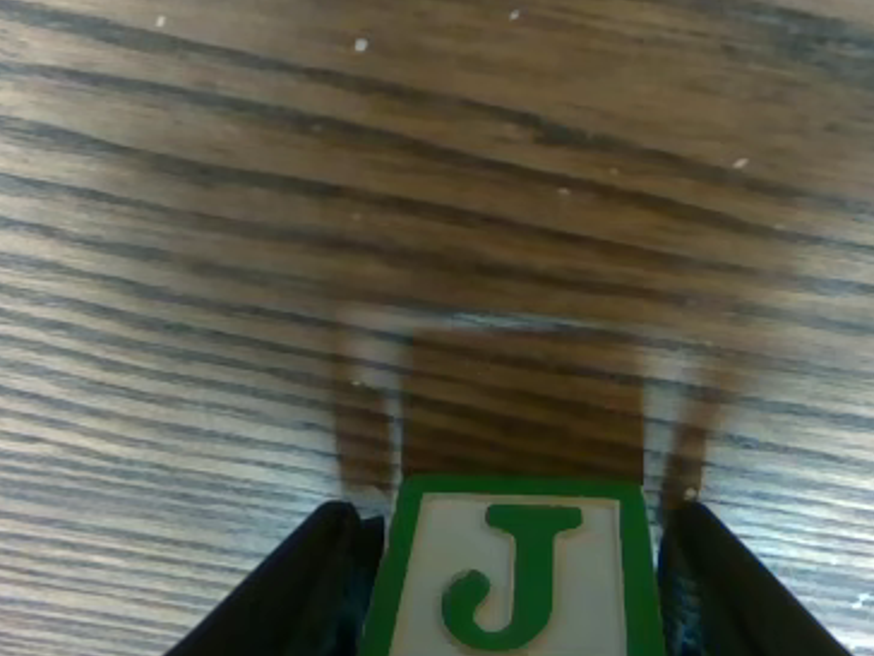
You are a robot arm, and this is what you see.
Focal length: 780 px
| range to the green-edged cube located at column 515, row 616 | 3.1 in. |
